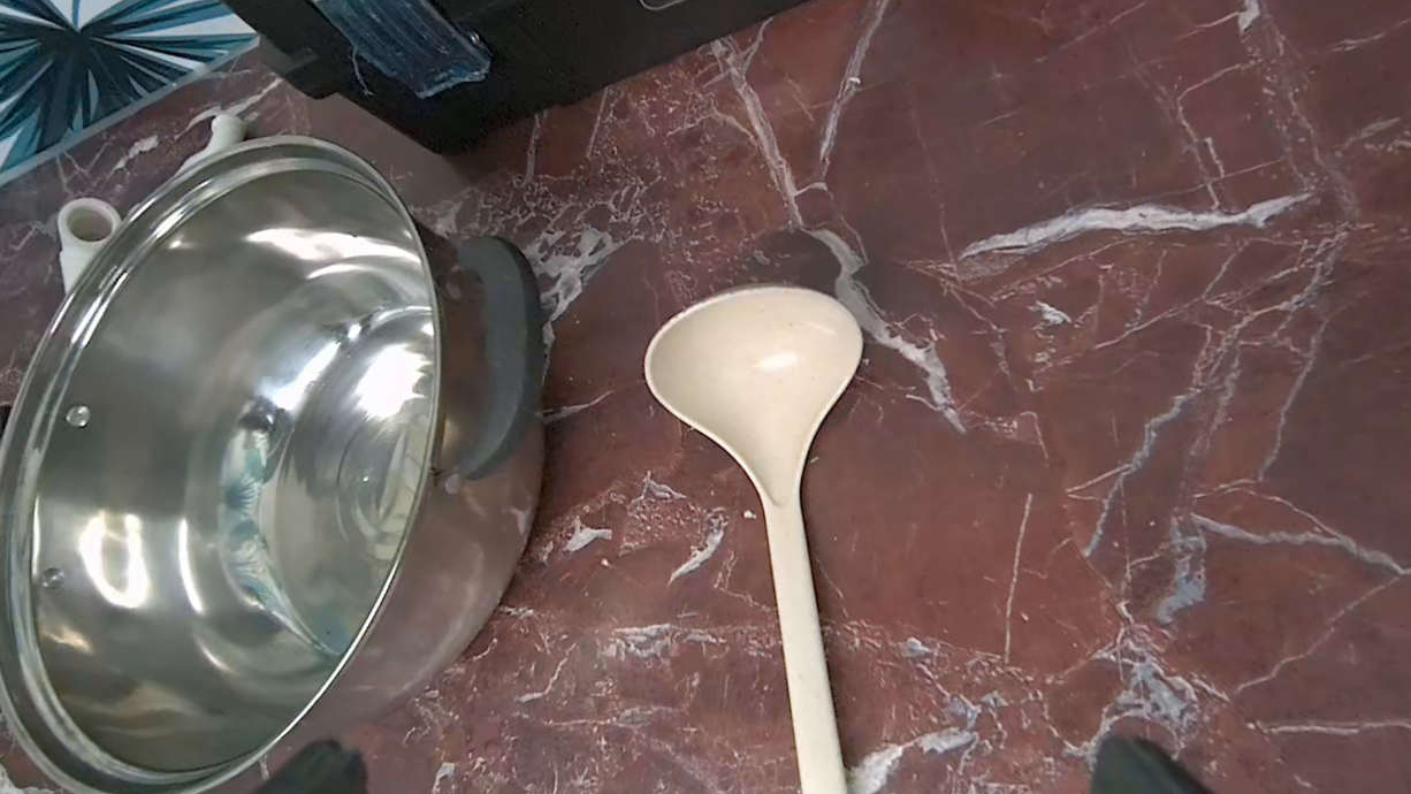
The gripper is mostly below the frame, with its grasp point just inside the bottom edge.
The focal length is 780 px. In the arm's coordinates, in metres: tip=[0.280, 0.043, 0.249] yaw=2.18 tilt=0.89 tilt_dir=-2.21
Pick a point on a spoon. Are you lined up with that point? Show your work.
Spoon: pixel (748, 365)
Going straight down, the gripper lands at: (942, 694)
Error right in the image: about -0.065 m
Error up in the image: about 0.121 m
Image right, in the arm's axes = (cos(yaw), sin(yaw)) = (cos(2.18), sin(2.18)) = (-0.572, 0.820)
Image up, in the arm's axes = (-sin(yaw), cos(yaw)) = (-0.820, -0.572)
Move = error right * image right + error up * image up = -0.065 * (-0.572, 0.820) + 0.121 * (-0.820, -0.572) = (-0.062, -0.123) m
Goal = tip + move = (0.280, 0.043) + (-0.062, -0.123) = (0.218, -0.080) m
Length of the move = sqrt((-0.062)^2 + (-0.123)^2) = 0.138 m
Lined up (within 0.02 m)? 0.138 >= 0.02, so no
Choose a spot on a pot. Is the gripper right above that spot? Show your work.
Pot: pixel (272, 437)
Going straight down, the gripper lands at: (942, 694)
Error right in the image: about -0.365 m
Error up in the image: about 0.120 m
Image right, in the arm's axes = (cos(yaw), sin(yaw)) = (cos(2.18), sin(2.18)) = (-0.572, 0.820)
Image up, in the arm's axes = (-sin(yaw), cos(yaw)) = (-0.820, -0.572)
Move = error right * image right + error up * image up = -0.365 * (-0.572, 0.820) + 0.120 * (-0.820, -0.572) = (0.110, -0.368) m
Goal = tip + move = (0.280, 0.043) + (0.110, -0.368) = (0.390, -0.325) m
Length of the move = sqrt(0.110^2 + (-0.368)^2) = 0.384 m
Lined up (within 0.02 m)? 0.384 >= 0.02, so no
